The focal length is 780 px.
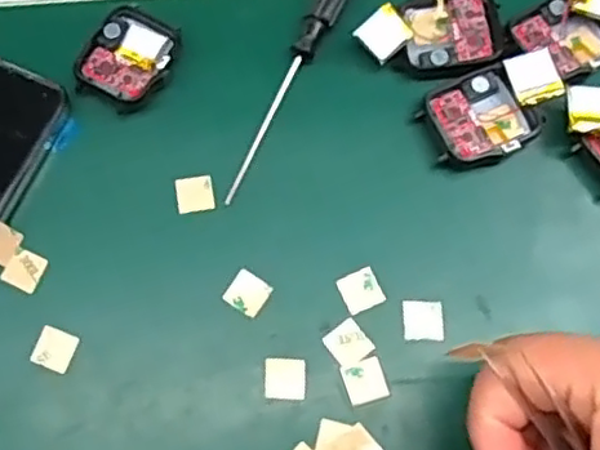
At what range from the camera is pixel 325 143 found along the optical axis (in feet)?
1.11

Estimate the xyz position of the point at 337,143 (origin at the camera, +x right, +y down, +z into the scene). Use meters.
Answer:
(0.016, -0.035, 0.339)

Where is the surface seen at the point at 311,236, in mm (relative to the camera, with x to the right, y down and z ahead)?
(5, 5, 329)

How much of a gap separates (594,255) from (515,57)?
90 millimetres

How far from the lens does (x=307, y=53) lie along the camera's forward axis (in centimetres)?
34.6

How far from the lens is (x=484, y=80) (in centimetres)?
34.4

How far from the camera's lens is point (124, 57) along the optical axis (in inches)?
13.39

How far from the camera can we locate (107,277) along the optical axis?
0.32 m

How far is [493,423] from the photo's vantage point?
0.27m

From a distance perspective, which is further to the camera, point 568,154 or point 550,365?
point 568,154

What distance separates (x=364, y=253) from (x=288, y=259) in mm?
32

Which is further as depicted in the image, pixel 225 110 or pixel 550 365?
pixel 225 110

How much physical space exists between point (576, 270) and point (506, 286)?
3.0cm

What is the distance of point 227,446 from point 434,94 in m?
0.17

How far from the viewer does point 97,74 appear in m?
0.34

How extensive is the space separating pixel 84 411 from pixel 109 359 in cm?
2.2

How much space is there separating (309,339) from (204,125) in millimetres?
103

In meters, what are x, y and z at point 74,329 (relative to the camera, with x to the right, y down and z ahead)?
(-0.092, 0.043, 0.313)

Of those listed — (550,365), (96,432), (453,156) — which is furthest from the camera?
(453,156)

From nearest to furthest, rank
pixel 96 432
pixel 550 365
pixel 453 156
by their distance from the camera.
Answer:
pixel 550 365 → pixel 96 432 → pixel 453 156

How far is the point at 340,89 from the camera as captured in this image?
0.34m

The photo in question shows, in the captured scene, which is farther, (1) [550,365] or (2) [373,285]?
(2) [373,285]

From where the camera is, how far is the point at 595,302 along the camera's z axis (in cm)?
32.8
